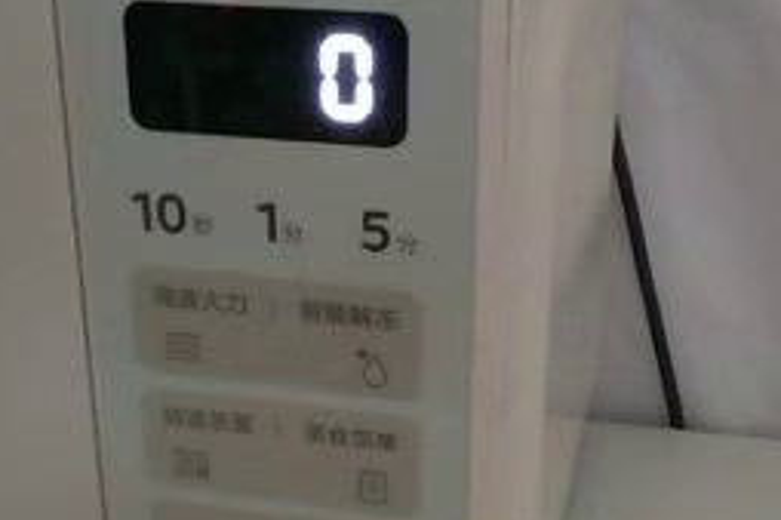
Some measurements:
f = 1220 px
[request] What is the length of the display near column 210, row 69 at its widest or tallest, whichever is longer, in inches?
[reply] 2.0 inches
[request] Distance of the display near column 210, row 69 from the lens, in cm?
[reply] 21.6 centimetres
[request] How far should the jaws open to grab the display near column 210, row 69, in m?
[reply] 0.023 metres
